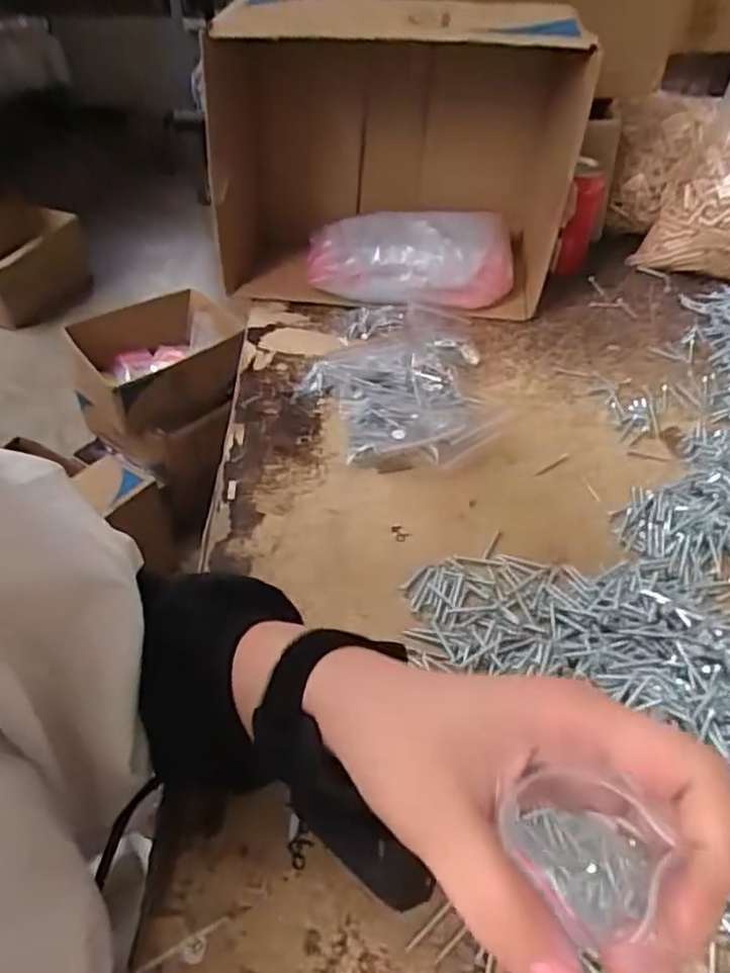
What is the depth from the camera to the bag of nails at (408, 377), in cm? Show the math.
Edge pixels: (296, 389), (473, 389)
Physical size across the line of sight ≈ 15.3 cm
Size in the image = 473 − 296 = 177 px
Focal length ≈ 710 px
Depth = focal length × physical size ÷ size in the image = 710 × 15.3 ÷ 177 = 61.4 cm
